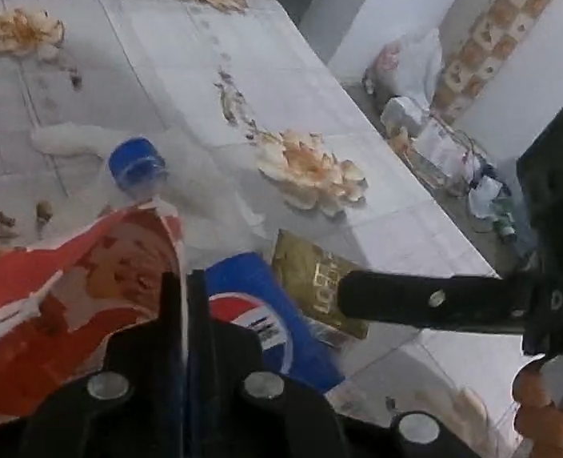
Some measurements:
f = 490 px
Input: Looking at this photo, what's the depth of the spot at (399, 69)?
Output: The spot at (399, 69) is at a depth of 1.68 m.
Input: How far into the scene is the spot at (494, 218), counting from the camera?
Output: The depth of the spot at (494, 218) is 1.61 m.
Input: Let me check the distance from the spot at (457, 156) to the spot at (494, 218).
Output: distance from the spot at (457, 156) to the spot at (494, 218) is roughly 0.26 m
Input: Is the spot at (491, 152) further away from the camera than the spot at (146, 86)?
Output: Yes.
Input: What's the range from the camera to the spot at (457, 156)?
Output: The distance from the camera to the spot at (457, 156) comes out to 1.56 m.
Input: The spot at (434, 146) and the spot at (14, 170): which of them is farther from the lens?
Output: Looking at the spot at (434, 146) and the spot at (14, 170), the one further back is the spot at (434, 146).
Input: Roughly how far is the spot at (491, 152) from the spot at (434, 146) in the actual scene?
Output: Going straight from the spot at (491, 152) to the spot at (434, 146) covers 0.47 m.
